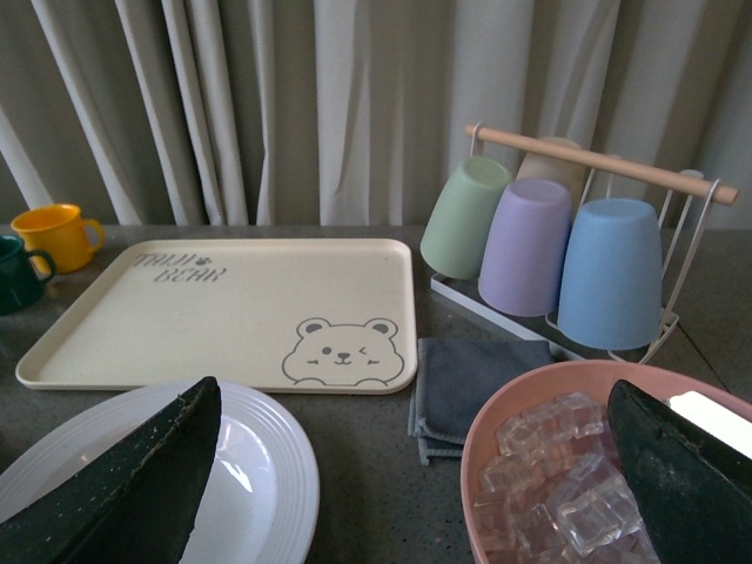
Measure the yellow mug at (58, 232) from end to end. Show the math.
Real size ≈ 9.6 cm
Opposite edges: (30, 211), (91, 256)
Apparent size = √((91 - 30)² + (256 - 211)²) = 76 px
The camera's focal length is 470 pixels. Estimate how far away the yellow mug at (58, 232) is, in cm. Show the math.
Distance from the camera = focal length · real size / apparent size = 470 · 9.6 / 76 = 59.4 cm
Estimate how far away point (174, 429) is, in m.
0.080
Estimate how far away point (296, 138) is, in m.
0.632
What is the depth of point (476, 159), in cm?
43.5
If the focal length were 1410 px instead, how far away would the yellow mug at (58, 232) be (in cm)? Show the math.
Distance from the camera = focal length · real size / apparent size = 1410 · 9.6 / 76 = 178.1 cm
